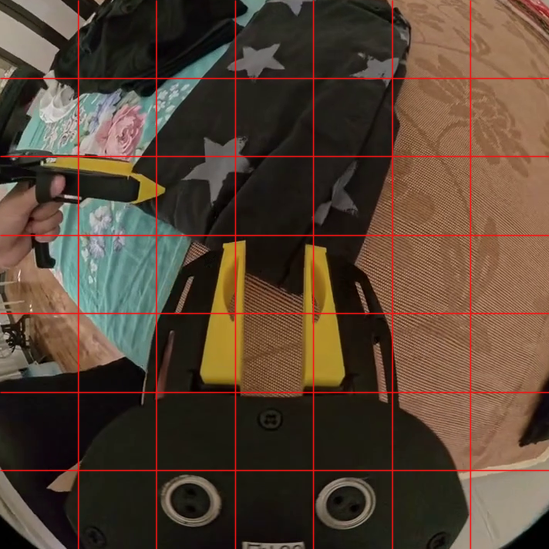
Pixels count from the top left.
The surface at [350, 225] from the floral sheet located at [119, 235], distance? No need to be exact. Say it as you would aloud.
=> thirty-one centimetres
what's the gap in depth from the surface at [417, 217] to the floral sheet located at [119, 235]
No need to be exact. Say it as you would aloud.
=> six centimetres
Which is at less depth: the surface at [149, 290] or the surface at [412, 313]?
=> the surface at [412, 313]
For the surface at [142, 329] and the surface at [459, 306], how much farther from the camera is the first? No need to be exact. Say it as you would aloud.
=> seven centimetres
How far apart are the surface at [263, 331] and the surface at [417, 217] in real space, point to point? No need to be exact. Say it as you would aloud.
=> twenty-one centimetres
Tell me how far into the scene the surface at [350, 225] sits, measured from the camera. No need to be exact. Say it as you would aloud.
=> twenty centimetres
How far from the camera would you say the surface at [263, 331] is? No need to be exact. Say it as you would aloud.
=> twenty-three centimetres
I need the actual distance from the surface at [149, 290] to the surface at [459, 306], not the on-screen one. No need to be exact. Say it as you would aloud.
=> thirty-eight centimetres
